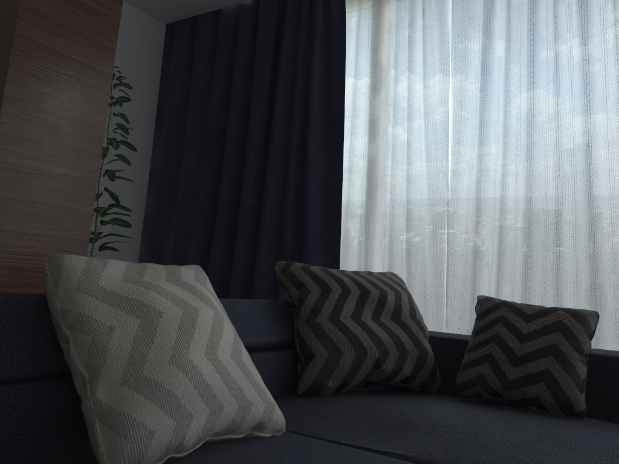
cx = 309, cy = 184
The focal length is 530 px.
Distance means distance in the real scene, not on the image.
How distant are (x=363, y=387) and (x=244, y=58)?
2.44 m

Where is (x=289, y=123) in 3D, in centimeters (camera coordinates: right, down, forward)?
(-12, -38, 334)

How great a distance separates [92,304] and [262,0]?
2986 mm

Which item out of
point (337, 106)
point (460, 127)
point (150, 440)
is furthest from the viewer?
point (337, 106)

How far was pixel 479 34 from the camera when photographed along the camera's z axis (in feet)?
9.52

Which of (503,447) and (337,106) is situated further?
(337,106)

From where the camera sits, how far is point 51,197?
2150mm

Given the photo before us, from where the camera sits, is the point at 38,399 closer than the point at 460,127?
Yes

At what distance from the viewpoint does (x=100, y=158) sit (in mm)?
2352

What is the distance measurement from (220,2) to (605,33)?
2408 millimetres

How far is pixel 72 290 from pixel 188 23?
329cm

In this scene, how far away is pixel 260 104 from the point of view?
135 inches

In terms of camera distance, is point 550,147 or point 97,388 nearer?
point 97,388

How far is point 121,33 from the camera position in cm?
376

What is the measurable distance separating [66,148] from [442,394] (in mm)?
1765

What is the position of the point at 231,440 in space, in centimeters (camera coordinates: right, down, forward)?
(-17, 55, 115)

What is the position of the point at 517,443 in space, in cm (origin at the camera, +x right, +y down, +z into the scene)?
(48, 60, 124)

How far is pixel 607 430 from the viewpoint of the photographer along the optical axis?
1432mm

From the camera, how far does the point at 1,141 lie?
1.99 meters

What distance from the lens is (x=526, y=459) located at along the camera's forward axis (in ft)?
3.79

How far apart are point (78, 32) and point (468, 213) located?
2032mm

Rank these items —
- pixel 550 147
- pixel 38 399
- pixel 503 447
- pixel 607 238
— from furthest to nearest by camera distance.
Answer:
pixel 550 147 → pixel 607 238 → pixel 503 447 → pixel 38 399

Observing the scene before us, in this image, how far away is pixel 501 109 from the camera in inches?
108
